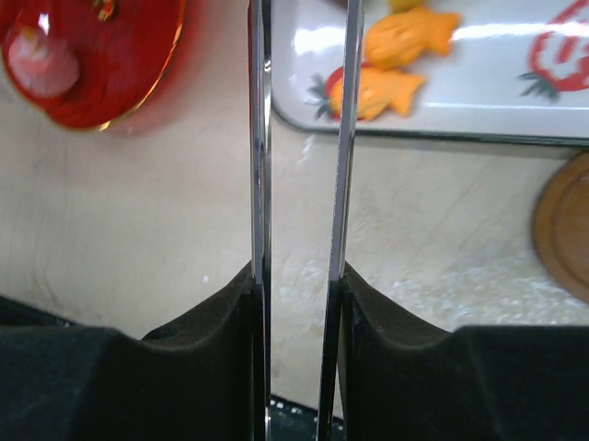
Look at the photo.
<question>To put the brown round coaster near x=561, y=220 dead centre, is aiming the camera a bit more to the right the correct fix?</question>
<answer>yes</answer>
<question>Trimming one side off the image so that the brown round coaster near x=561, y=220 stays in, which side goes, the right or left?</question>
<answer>left</answer>
